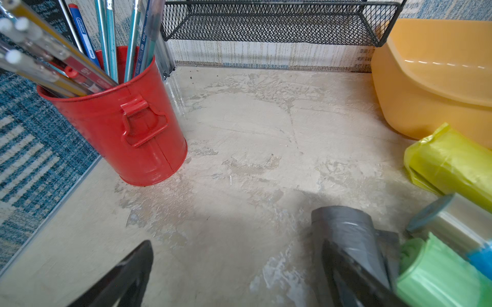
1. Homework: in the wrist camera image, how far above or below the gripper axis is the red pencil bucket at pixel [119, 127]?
4.0 cm up
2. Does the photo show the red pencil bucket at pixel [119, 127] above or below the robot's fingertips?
above
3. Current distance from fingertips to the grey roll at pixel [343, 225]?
about 8.2 cm
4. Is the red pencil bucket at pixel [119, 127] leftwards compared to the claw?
yes
